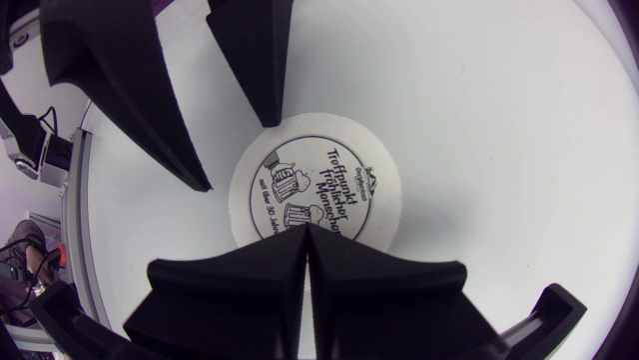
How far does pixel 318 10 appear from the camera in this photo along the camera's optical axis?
165mm

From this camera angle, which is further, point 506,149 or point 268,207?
point 268,207

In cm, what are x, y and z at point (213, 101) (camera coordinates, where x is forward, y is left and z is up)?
(16.8, 8.0, 5.4)

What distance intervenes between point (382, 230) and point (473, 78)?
114mm

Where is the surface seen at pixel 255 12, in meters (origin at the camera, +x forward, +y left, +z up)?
(0.090, 0.028, 0.077)

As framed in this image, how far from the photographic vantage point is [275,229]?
0.15 meters

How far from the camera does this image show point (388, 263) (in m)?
0.06

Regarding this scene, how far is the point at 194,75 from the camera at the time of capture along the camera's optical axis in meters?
0.19

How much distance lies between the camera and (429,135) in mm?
112

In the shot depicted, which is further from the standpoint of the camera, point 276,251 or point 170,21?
point 170,21

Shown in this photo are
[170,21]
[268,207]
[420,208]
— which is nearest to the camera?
[420,208]

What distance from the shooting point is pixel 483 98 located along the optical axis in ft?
0.35

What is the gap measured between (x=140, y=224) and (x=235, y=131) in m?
0.13

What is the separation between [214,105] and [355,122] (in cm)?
11.2

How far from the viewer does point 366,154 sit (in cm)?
14.1

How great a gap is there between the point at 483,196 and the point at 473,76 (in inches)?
3.09

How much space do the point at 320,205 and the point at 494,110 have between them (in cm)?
12.8

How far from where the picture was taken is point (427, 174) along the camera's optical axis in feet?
0.35

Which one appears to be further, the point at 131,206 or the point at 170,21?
the point at 170,21

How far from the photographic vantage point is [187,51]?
0.21 meters

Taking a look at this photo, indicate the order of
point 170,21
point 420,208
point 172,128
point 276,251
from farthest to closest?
point 170,21, point 420,208, point 276,251, point 172,128

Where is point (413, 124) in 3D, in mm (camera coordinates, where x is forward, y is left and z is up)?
(117, -58, 25)

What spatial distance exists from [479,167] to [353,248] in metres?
0.08
